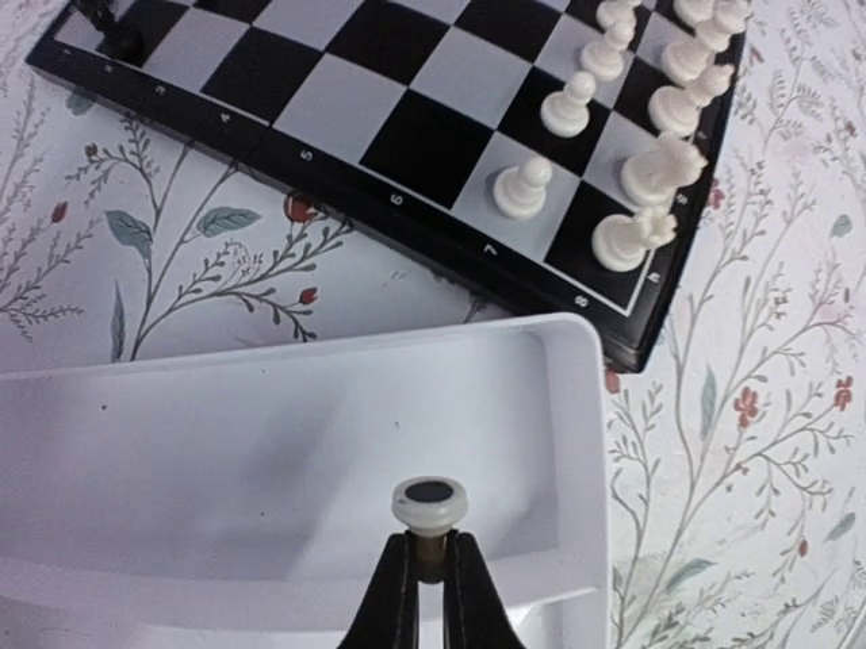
how far away is the white chessman near <624, 239> from the white compartmented rectangular plastic tray near <194, 500>
a. 24.9 centimetres
b. 16.2 centimetres
Answer: b. 16.2 centimetres
gripper aperture needed for the white pawn near <521, 185>?
Answer: 1.5 centimetres
Distance of the board near <386, 108> relative to the white pawn near <521, 185>?
a. 9.2 centimetres
b. 4.9 centimetres
c. 2.7 centimetres
d. 17.0 centimetres
Answer: b. 4.9 centimetres
